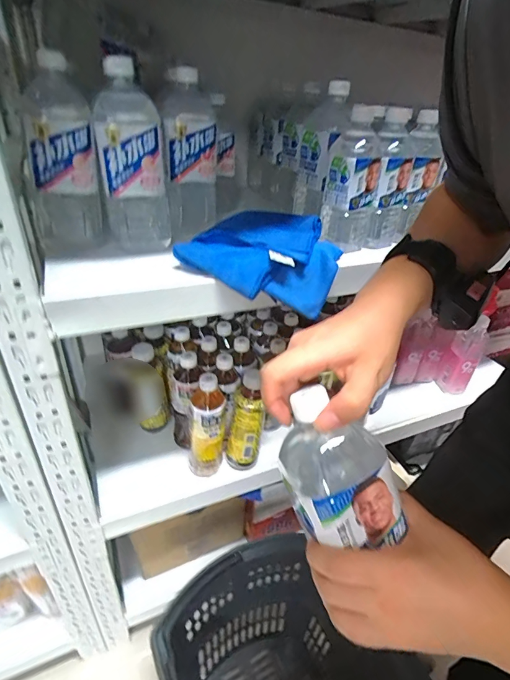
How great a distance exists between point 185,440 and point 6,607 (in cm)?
48.0

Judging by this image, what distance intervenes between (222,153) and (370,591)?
64.9 centimetres

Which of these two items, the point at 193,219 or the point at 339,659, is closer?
the point at 193,219

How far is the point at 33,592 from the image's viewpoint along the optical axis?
753 millimetres

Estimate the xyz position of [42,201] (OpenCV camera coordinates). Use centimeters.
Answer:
(-26.0, -17.0, 46.8)

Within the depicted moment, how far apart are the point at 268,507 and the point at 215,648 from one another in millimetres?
283

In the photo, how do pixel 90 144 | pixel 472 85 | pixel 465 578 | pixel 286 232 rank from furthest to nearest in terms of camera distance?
pixel 286 232 > pixel 90 144 > pixel 465 578 > pixel 472 85

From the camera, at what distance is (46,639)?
78.7 centimetres

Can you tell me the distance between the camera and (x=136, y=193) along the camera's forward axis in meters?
0.490

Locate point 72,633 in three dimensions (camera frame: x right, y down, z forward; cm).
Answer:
(-37.0, 59.7, 77.7)

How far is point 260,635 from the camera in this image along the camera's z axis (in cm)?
84.9

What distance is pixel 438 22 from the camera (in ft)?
2.708

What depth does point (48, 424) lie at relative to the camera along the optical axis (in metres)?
0.492

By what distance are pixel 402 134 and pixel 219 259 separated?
13.22 inches

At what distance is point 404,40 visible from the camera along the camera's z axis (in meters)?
0.833

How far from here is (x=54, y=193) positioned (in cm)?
47.2

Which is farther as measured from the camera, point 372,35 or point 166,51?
point 372,35

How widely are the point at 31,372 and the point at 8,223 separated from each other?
0.567 feet

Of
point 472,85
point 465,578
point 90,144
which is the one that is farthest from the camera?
point 90,144

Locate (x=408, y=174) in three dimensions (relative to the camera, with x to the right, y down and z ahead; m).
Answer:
(0.230, -0.248, 0.573)

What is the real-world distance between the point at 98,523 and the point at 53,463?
6.40 inches

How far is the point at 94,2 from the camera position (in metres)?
0.552
